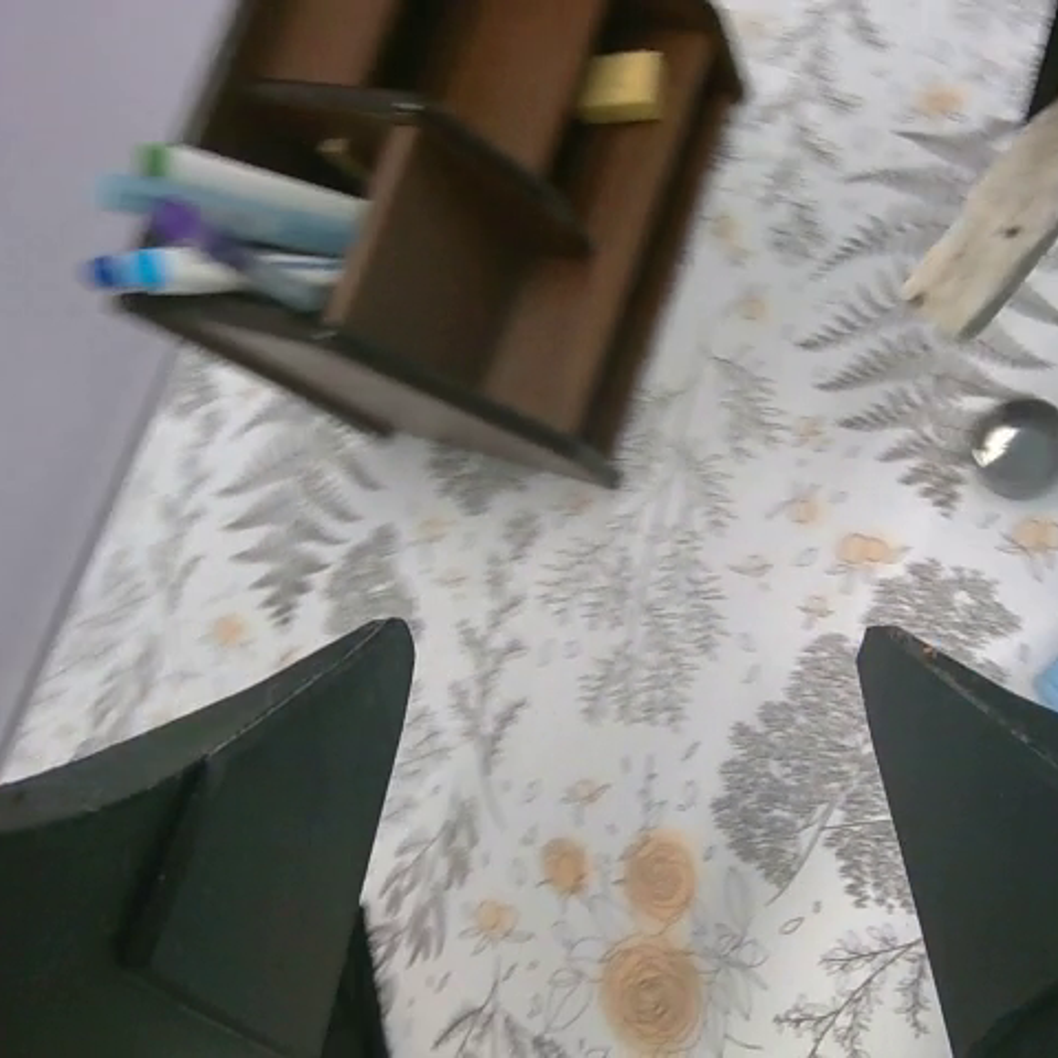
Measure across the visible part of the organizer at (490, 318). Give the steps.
Physical size ≈ 18.4 cm
Opposite edges: (197, 106), (678, 260)
Apparent size = √((678 − 197)² + (260 − 106)²) = 505 px
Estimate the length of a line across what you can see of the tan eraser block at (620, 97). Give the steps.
Physical size ≈ 2.5 cm
Opposite edges: (620, 54), (620, 122)
Apparent size = 122 − 54 = 68 px
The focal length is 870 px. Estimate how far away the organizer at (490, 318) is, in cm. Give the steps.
Distance = focal length × physical size / apparent size = 870 × 18.4 / 505 = 31.7 cm
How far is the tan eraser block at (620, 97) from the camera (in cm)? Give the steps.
Distance = focal length × physical size / apparent size = 870 × 2.5 / 68 = 32.0 cm
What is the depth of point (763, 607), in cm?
32.7
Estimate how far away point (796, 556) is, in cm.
32.6
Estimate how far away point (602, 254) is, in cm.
33.1
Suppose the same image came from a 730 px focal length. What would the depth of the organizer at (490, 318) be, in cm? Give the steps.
Distance = focal length × physical size / apparent size = 730 × 18.4 / 505 = 26.6 cm
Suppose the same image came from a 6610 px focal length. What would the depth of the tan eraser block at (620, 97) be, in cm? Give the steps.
Distance = focal length × physical size / apparent size = 6610 × 2.5 / 68 = 243.0 cm
